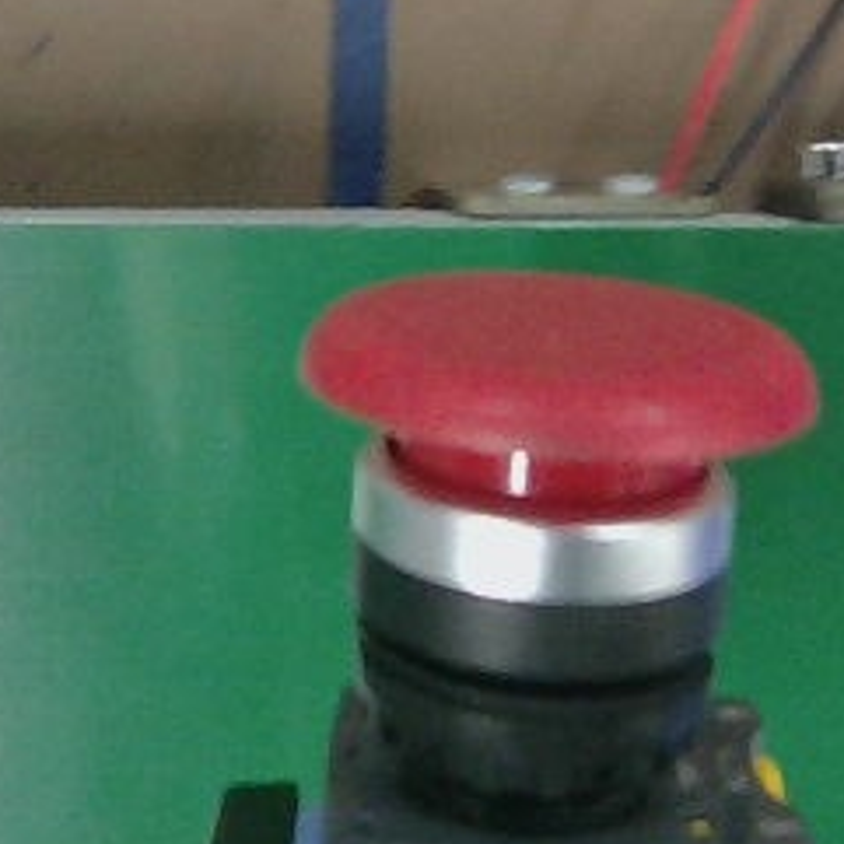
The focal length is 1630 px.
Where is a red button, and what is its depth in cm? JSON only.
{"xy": [551, 372], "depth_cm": 13.2}
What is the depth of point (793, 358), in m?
0.14
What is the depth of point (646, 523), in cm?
13.1
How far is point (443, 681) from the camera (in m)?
0.13
